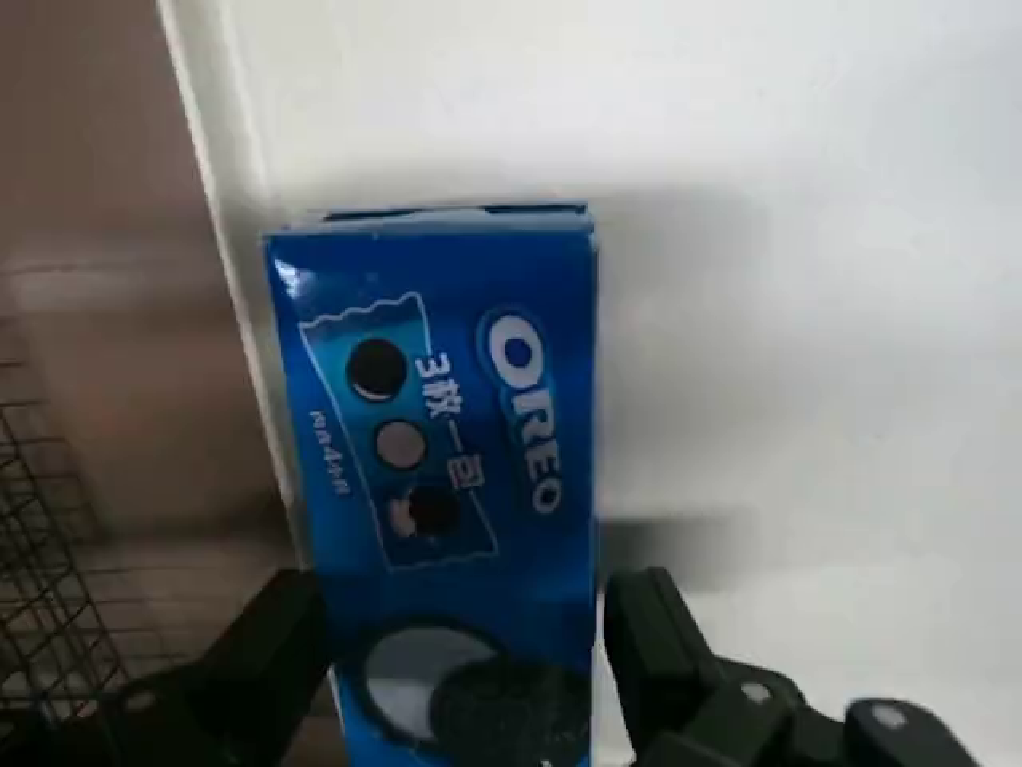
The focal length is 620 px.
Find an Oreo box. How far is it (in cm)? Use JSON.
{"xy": [438, 328], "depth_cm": 11.1}
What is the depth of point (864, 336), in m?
0.160
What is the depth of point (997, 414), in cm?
16.4
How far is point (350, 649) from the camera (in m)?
0.138
